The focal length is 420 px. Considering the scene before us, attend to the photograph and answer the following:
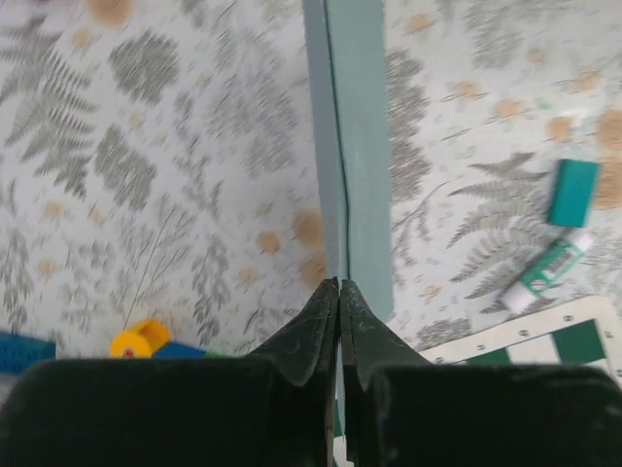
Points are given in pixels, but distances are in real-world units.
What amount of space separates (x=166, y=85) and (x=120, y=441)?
1.233 feet

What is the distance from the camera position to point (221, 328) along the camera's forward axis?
39.5 centimetres

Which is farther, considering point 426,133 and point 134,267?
point 134,267

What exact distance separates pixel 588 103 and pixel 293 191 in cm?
23.8

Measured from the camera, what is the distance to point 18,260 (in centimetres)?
42.7

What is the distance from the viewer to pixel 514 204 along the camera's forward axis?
32.0 centimetres

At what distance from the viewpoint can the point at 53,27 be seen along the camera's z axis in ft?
1.228

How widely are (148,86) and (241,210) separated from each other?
0.131m

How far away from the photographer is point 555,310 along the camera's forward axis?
0.327m

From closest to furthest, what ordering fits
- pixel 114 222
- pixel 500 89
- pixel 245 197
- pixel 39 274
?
pixel 500 89 → pixel 245 197 → pixel 114 222 → pixel 39 274

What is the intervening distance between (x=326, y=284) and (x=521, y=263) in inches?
10.04

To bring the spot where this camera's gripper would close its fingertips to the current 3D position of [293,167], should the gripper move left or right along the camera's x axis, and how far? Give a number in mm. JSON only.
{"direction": "left", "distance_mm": 24}

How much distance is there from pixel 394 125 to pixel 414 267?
117 mm

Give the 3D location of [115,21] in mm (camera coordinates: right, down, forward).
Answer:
(-162, -176, 362)

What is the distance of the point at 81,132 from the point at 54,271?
0.451 ft

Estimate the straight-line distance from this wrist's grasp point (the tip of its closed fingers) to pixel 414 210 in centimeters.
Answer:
20.8

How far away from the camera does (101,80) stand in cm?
37.4

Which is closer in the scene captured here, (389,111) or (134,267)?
(389,111)

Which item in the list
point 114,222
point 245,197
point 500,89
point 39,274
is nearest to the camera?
point 500,89

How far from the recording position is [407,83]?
12.66 inches

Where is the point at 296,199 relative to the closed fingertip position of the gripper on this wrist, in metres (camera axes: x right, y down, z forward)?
(-0.022, -0.049, 0.208)

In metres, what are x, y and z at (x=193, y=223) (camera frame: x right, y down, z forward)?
(-0.103, -0.009, 0.381)

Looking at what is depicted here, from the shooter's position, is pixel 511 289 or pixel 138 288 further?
pixel 138 288

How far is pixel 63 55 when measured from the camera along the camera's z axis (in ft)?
1.238

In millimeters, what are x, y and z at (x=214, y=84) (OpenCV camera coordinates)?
(-79, -124, 354)

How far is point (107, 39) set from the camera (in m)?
0.366

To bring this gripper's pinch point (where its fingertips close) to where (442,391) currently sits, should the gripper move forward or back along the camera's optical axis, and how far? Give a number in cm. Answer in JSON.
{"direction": "back", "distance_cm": 11.8}
